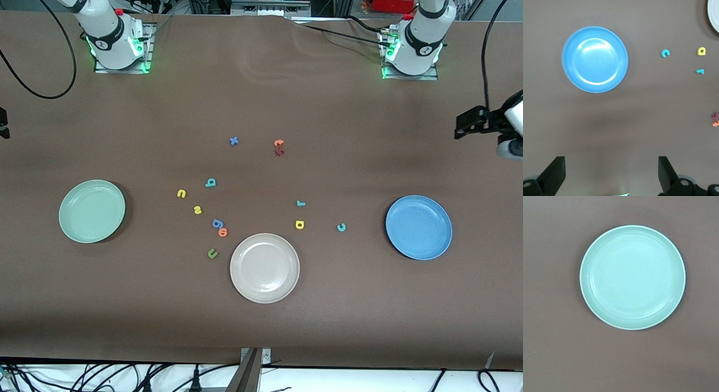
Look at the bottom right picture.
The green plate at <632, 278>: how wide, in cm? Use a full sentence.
Measured across, the green plate at <632, 278> comes to 20.1 centimeters.
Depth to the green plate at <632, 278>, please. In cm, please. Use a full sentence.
In camera coordinates, the green plate at <632, 278> has a depth of 58.9 centimeters.
